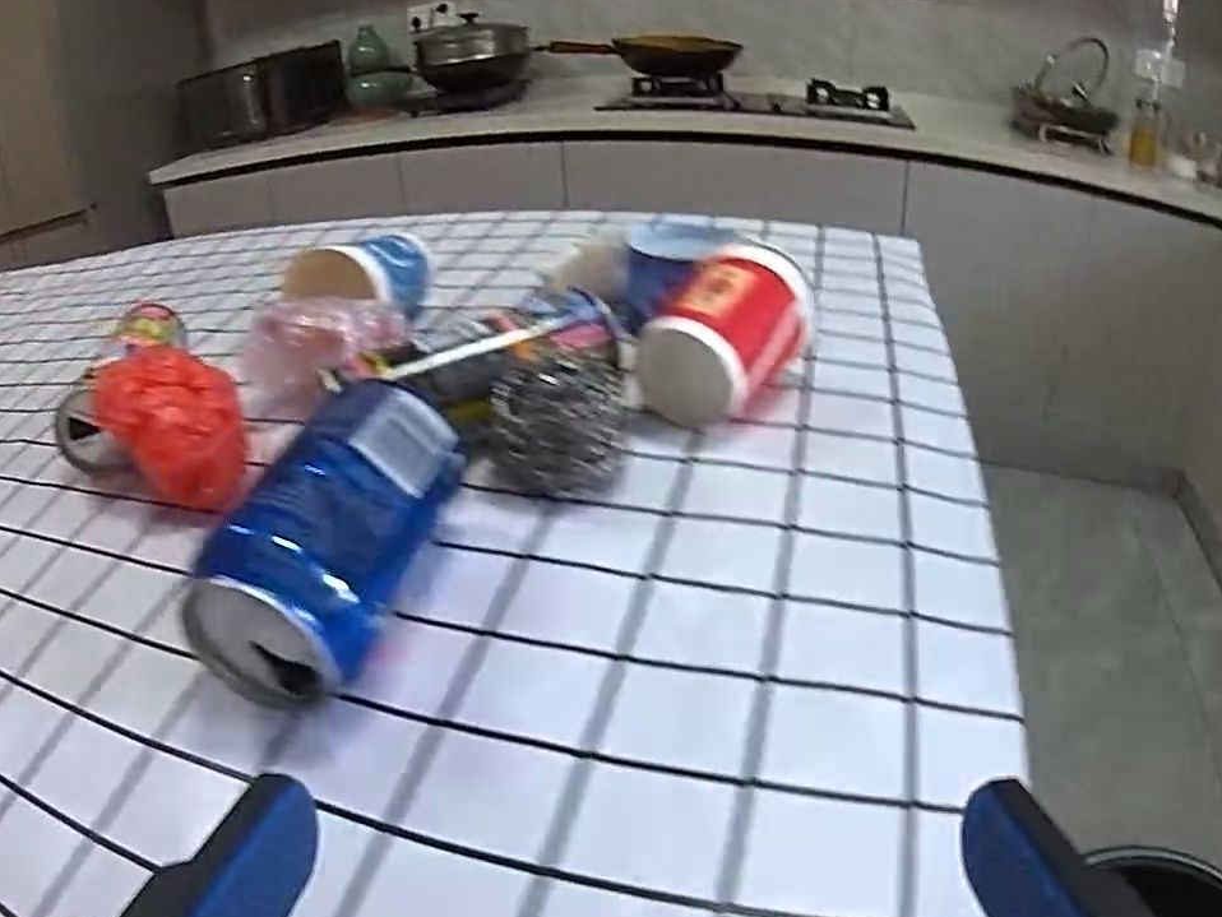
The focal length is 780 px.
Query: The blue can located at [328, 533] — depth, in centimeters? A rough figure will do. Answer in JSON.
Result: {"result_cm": 21}
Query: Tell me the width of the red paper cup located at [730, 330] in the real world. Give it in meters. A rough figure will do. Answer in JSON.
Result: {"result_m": 0.06}
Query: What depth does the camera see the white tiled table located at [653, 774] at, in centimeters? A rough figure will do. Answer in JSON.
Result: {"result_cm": 21}
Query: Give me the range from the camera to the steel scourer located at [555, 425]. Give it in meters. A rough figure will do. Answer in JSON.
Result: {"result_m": 0.29}
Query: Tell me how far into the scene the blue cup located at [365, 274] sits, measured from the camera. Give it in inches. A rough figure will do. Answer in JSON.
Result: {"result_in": 16}
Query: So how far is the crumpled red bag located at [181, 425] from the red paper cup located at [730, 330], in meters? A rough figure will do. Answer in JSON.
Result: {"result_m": 0.24}
